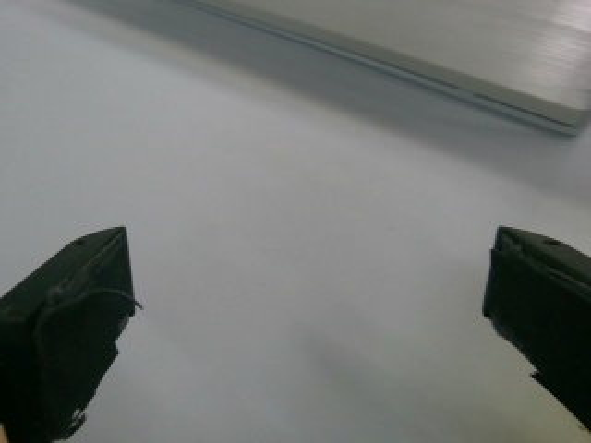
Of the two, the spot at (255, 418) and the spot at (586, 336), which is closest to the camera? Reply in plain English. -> The spot at (586, 336), by the look of it.
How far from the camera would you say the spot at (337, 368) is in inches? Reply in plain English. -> Maybe 6 inches.
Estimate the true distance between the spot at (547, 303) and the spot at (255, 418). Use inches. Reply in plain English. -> Around 4 inches.
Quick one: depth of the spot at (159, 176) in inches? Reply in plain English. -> 8 inches, roughly.
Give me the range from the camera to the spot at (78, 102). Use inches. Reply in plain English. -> Somewhere near 9 inches.
